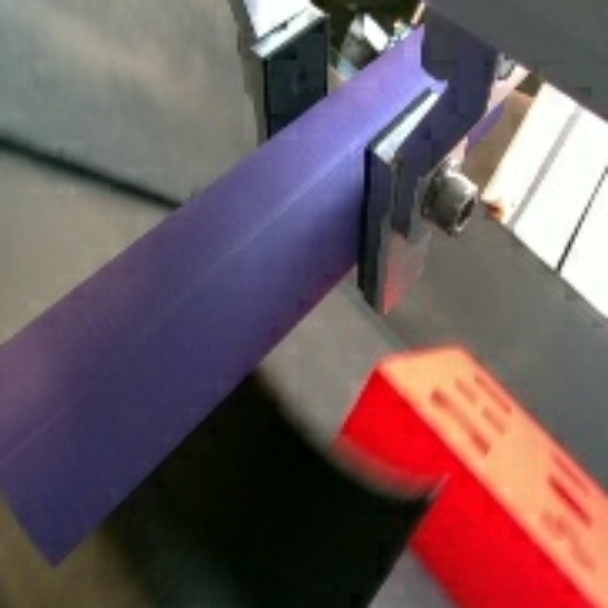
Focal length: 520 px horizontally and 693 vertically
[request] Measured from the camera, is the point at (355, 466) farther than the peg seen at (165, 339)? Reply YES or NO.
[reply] YES.
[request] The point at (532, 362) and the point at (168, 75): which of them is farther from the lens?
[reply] The point at (532, 362).
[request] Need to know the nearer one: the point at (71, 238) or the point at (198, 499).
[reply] The point at (198, 499).
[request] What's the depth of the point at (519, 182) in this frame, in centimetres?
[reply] Approximately 64.4 cm.
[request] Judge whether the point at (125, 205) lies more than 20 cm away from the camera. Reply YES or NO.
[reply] YES.
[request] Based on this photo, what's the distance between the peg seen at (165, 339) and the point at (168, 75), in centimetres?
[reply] Approximately 37.7 cm.
